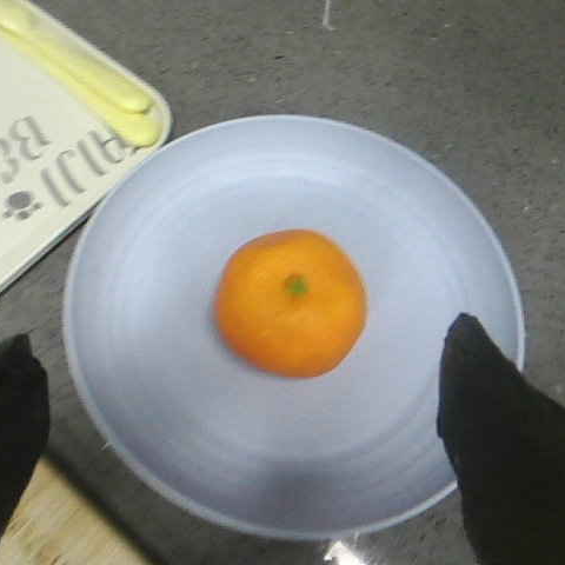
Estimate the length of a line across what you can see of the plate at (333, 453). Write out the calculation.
True size ≈ 21.8 cm
Edge pixels: (186, 509), (389, 140)
Apparent size = sqrt((389 - 186)^2 + (509 - 140)^2) = 421 px
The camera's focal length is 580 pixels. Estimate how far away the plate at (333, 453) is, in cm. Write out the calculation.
Depth = focal length * true size / apparent size = 580 * 21.8 / 421 = 30.0 cm
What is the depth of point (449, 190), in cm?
31.6
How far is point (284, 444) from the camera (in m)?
0.282
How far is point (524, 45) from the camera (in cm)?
39.7
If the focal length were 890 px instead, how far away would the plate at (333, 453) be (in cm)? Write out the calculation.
Depth = focal length * true size / apparent size = 890 * 21.8 / 421 = 46.1 cm
